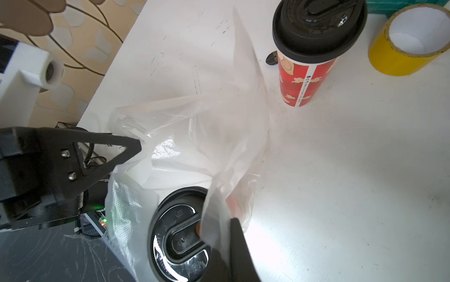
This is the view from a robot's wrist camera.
### Under 400mm from my fingertips to the black lid at <316, 27>? Reply YES or NO.
YES

